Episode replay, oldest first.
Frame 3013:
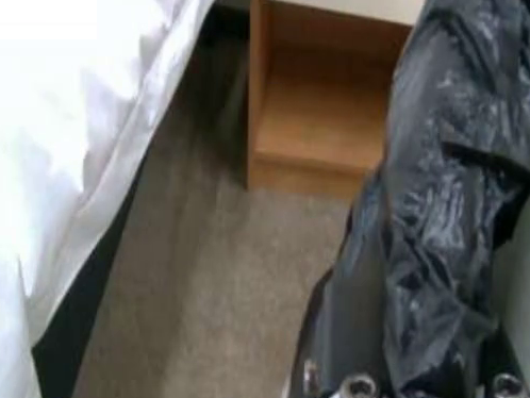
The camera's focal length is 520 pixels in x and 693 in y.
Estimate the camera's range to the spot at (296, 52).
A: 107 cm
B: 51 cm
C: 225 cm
A
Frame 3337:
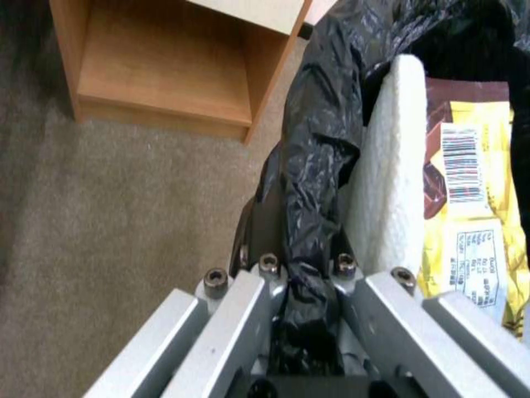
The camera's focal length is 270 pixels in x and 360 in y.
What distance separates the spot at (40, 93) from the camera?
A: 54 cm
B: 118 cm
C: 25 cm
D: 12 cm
A
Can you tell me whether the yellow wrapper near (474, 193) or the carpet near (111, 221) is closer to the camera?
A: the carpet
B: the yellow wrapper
B
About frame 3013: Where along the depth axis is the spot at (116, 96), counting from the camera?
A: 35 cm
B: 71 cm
A
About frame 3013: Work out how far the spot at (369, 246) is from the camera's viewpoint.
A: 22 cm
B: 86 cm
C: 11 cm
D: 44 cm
C
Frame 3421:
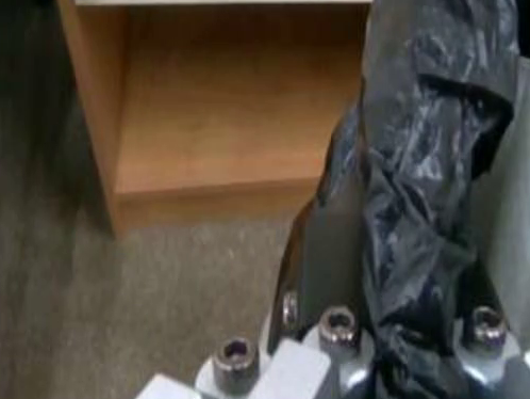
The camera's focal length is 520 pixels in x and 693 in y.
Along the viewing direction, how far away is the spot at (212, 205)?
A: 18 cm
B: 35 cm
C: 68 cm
C
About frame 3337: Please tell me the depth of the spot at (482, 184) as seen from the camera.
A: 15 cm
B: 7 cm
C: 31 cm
A
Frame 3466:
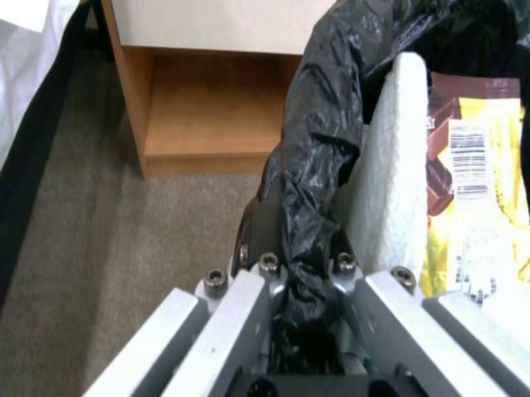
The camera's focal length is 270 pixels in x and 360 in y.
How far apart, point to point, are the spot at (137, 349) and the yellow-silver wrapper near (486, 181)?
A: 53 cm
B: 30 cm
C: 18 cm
C
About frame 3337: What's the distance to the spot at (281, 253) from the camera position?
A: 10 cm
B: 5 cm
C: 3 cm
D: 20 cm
A
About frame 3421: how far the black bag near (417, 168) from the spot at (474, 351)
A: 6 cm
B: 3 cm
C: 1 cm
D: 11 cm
B
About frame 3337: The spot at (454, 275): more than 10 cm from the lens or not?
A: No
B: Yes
B
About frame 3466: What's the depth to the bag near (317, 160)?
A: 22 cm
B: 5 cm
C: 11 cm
C
